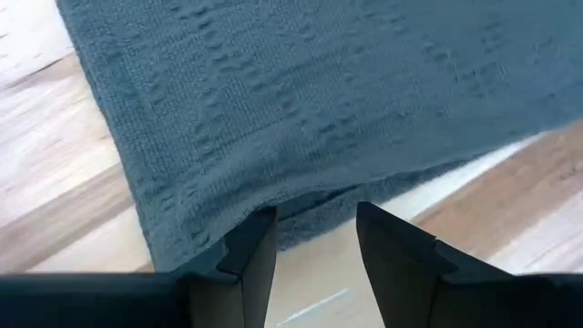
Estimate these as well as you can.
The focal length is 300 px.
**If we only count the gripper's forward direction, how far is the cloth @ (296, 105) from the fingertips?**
Around 3.6cm to go.

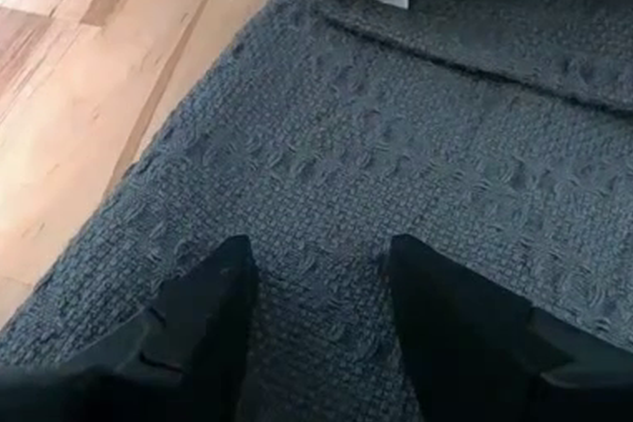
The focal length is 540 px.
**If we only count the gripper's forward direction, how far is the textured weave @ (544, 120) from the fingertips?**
Around 2.8cm to go.

